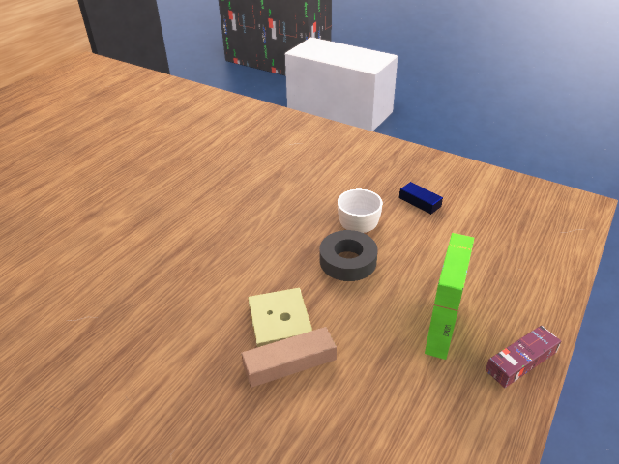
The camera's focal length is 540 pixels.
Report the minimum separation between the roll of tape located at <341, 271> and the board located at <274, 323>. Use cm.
4.2 centimetres
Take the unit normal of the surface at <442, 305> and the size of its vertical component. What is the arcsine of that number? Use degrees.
0°
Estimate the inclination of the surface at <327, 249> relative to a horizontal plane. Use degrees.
0°
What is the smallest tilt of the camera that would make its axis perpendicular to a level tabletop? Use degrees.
50°
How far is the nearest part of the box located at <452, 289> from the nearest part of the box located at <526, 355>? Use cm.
3.5 centimetres
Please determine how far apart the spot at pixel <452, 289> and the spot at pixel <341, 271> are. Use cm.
15.4 centimetres
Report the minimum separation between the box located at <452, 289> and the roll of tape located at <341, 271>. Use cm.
7.8 centimetres
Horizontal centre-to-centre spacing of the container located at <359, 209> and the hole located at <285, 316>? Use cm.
18.3 centimetres
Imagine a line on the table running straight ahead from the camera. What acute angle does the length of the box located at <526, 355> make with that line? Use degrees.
58°
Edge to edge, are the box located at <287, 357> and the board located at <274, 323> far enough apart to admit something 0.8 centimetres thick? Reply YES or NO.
NO
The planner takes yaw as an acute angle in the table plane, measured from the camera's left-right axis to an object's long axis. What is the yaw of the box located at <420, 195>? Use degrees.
45°
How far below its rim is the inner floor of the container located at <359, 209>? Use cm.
2.6 centimetres
